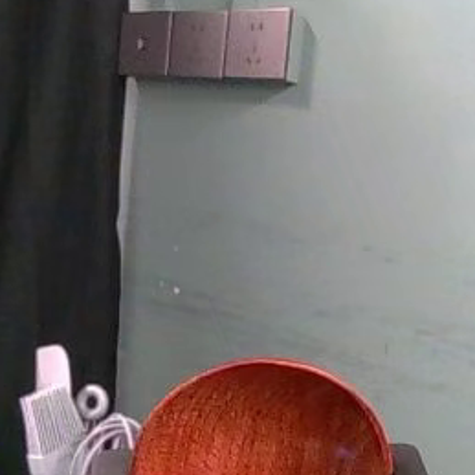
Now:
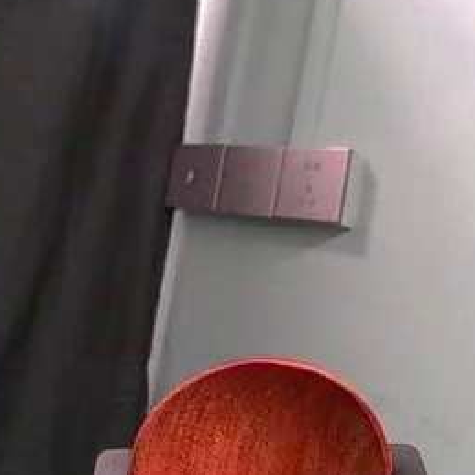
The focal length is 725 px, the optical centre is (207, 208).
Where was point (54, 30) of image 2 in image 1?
out of view
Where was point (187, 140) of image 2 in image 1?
[133, 8]
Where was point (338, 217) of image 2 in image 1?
[283, 74]
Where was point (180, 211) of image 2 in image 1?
[133, 78]
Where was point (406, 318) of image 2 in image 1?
[348, 160]
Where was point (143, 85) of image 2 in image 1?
out of view
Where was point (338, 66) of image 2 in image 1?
out of view
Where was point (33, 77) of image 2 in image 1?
out of view
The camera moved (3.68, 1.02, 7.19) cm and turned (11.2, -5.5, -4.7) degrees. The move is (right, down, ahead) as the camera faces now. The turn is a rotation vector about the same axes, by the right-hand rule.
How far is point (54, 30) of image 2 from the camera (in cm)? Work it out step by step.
In image 1: out of view, so can't triangulate
Depth ≈ 89.1 cm
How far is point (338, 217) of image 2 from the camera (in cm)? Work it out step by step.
In image 1: (283, 74)
Lens distortion: small
With the camera's turn undone = (283, 74) rotated by (-11.2, 5.5, 4.7) degrees = (358, 226)
Disparity in x = 358 − 338 = 20 px
Pixels from centre = 358 − 207 = 151 px
Depth = (focal length × move right − pixels from centre × move ahead) ÷ disparity = (725 × 3.68 − 151 × 7.19) ÷ 20 = (2668 − 1085.69) ÷ 20 = 1582.31 ÷ 20 = 79.1 cm
